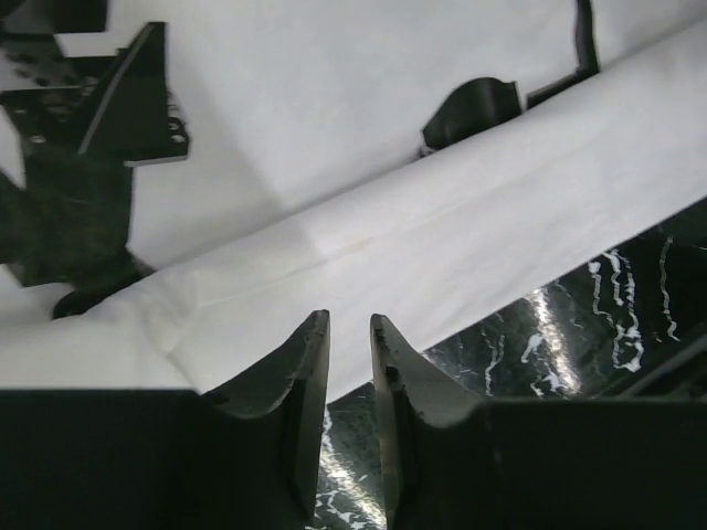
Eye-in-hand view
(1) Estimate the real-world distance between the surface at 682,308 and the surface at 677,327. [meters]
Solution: 0.015 meters.
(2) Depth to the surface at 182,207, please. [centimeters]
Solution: 17.9 centimeters.
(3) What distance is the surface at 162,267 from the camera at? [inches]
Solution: 7.4 inches.
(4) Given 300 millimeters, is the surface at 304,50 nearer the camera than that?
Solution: Yes.
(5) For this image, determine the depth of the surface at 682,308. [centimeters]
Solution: 30.2 centimeters.
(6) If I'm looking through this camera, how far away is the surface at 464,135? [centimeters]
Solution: 20.7 centimeters.
